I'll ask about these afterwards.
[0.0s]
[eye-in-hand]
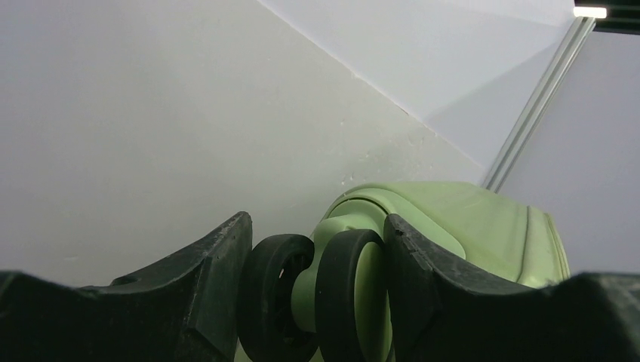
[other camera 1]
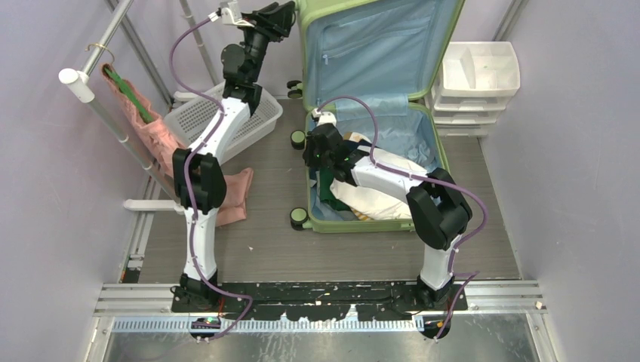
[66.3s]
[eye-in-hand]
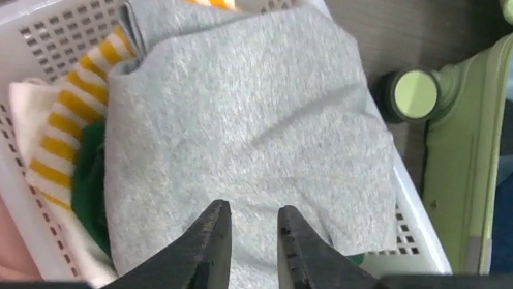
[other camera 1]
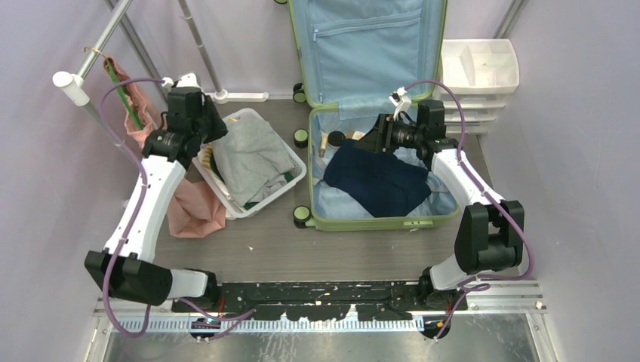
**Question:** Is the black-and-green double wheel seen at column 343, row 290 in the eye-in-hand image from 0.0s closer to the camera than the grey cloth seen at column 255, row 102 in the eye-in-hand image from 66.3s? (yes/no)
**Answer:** Yes

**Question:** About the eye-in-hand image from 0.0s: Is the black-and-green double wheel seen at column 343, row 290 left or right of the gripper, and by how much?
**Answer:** 0.4 inches to the right

